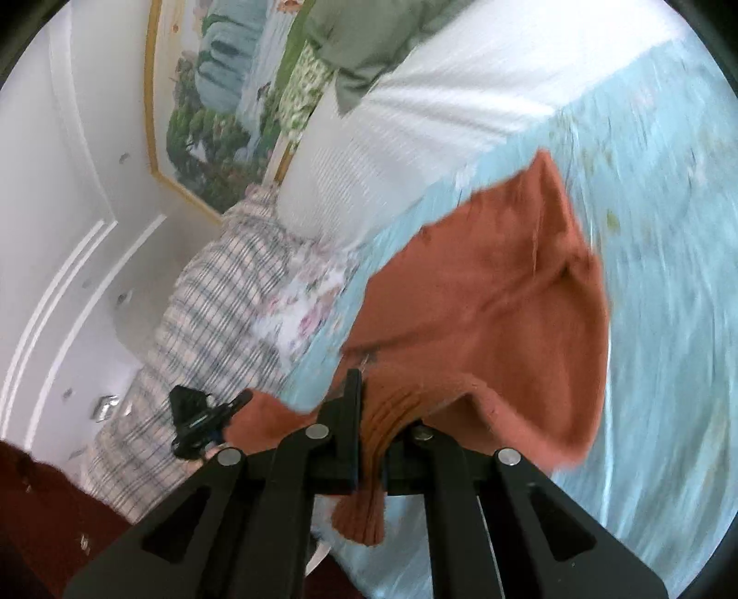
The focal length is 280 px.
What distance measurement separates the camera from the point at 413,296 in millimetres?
459

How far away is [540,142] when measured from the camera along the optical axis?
1.064 feet

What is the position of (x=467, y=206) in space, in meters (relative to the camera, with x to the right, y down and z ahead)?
(0.172, -0.166, 0.443)

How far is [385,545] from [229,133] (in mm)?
1358

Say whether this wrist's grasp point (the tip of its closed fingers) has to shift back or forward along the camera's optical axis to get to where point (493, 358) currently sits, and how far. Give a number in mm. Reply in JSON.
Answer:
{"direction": "forward", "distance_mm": 109}

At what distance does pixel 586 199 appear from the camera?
0.21 m

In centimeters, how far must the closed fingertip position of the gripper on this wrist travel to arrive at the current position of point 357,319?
42.2

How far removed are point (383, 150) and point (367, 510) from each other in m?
0.65

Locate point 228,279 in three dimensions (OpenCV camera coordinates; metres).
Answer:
(-0.459, -0.077, 0.852)

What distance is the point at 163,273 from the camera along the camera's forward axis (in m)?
2.28

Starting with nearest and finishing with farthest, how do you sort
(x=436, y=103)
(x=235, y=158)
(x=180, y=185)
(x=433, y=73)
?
(x=433, y=73), (x=436, y=103), (x=235, y=158), (x=180, y=185)

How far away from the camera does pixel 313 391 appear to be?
0.60 m

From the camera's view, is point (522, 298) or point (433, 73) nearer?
point (522, 298)

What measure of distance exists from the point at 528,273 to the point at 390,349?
23.0 centimetres

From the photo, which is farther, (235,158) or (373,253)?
(235,158)

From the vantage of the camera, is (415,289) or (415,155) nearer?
(415,289)

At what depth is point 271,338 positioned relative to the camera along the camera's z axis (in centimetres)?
85.5

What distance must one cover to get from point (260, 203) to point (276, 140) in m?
0.27

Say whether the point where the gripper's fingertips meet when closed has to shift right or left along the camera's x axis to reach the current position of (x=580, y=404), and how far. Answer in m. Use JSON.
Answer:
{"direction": "right", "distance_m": 0.124}

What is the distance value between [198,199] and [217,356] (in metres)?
1.27

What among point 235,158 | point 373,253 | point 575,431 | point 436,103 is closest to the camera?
point 575,431

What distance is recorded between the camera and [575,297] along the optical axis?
0.17 meters

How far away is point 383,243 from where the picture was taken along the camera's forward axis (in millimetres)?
724

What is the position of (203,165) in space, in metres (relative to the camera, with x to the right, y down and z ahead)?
(-0.874, -0.732, 1.193)

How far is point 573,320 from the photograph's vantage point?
0.16m

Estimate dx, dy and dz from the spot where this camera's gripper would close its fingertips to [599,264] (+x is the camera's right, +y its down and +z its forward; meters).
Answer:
(0.174, -0.066, 0.030)

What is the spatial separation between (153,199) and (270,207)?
72.33 inches
